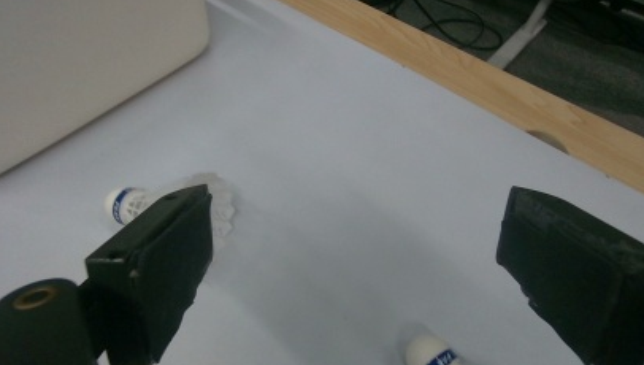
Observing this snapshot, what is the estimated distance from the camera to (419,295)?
22.4 cm

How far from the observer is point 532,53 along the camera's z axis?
1.418 meters

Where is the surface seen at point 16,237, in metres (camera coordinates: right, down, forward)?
(-0.206, 0.037, 0.229)

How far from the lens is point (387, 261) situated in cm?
23.5

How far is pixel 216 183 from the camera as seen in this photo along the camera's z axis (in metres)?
0.223

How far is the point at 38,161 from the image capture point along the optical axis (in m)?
0.261

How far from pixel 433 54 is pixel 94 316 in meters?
0.410

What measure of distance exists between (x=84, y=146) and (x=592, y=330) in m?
0.321

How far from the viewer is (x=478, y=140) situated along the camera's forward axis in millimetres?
300

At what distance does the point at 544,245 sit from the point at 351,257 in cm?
16.6

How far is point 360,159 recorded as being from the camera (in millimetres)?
282

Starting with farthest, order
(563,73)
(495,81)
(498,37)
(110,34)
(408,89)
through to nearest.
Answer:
(498,37) > (563,73) > (495,81) > (408,89) > (110,34)

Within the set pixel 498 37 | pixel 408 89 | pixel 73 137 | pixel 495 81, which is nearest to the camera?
pixel 73 137

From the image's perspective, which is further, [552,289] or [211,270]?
[211,270]

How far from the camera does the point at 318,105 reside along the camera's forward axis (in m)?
0.311

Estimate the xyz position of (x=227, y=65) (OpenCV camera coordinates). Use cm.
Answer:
(-9.1, -11.2, 33.2)

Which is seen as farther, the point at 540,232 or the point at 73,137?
the point at 73,137

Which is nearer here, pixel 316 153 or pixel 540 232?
pixel 540 232

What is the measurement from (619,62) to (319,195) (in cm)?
175.2

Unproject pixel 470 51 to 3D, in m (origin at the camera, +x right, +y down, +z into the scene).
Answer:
(0.604, -0.534, 1.406)

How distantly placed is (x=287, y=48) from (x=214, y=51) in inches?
2.86

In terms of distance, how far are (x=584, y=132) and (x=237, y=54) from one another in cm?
35.2

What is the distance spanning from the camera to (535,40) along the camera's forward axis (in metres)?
1.463
